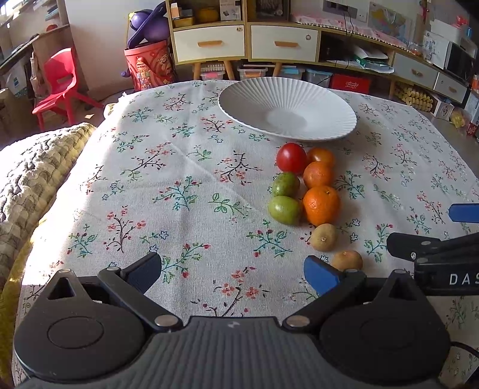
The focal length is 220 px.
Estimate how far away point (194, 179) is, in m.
0.250
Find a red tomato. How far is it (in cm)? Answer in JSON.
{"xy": [291, 157], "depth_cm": 23.5}
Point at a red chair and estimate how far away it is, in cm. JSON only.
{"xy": [60, 83], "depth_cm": 90.5}
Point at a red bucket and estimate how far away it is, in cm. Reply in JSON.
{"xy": [149, 65], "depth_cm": 96.1}
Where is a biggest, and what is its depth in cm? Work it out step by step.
Position in the image: (321, 205)
Edge pixels: (317, 185), (326, 223)
Size in pixels = √((326 - 317)² + (223 - 185)²) = 39 px
Real size ≈ 3.6 cm
Distance from the camera = focal length × real size / size in pixels = 220 × 3.6 / 39 = 20.3 cm
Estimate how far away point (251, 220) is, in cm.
21.6
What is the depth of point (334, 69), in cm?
104.3
